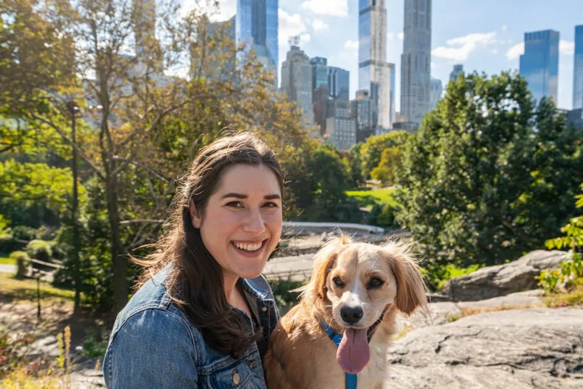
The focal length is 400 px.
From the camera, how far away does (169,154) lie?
45.8ft

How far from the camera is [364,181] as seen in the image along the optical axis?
79250 mm

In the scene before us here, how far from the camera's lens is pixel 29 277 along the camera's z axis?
25188 millimetres

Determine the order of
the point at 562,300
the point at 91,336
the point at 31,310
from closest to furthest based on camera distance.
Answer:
the point at 562,300
the point at 91,336
the point at 31,310

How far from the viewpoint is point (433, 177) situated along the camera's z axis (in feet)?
63.1

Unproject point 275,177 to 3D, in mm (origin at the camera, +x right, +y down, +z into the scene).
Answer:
(-90, -92, 2209)

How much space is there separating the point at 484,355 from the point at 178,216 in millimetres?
3886

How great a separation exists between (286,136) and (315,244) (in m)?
3.09

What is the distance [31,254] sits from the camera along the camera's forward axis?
29312mm

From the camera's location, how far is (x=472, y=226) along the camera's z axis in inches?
672

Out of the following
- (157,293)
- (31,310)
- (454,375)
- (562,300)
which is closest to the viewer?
(157,293)

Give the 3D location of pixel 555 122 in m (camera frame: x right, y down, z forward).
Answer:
(12.09, -3.29, 18.17)

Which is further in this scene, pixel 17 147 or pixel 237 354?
pixel 17 147

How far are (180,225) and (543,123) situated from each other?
20007mm

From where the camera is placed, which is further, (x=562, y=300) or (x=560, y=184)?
(x=560, y=184)

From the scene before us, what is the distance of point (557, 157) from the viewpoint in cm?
1672

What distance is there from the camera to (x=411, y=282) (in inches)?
121

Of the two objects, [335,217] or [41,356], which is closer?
[41,356]

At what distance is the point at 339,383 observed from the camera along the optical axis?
2721 mm

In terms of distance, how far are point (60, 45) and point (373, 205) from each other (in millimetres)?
47987

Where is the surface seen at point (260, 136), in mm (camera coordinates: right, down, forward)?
(-224, -414, 2859)

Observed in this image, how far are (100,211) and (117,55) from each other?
6790 mm

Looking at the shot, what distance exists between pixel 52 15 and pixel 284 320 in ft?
42.1
